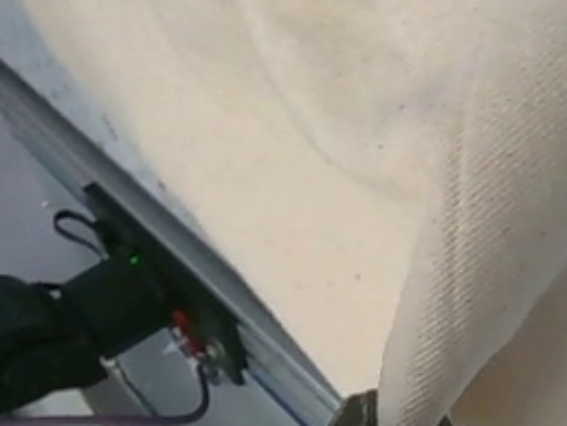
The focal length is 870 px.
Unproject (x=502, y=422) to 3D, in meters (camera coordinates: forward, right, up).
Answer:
(0.170, 0.045, -0.043)

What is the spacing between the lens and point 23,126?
2.544 feet

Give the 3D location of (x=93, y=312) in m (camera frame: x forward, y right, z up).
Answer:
(0.589, -0.124, -0.067)

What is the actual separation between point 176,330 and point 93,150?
14.1 centimetres

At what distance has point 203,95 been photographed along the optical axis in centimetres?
26.5

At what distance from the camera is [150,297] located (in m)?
0.605

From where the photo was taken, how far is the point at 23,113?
74.9 centimetres

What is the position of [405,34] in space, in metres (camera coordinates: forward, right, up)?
(0.195, 0.027, 0.040)

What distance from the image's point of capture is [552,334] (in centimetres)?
16.4

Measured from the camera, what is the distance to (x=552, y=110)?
11.7 cm

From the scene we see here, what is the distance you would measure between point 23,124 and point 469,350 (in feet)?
2.296

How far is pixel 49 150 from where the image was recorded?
73.6 centimetres

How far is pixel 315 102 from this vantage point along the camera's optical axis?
218 mm

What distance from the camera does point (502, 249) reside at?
0.383 feet
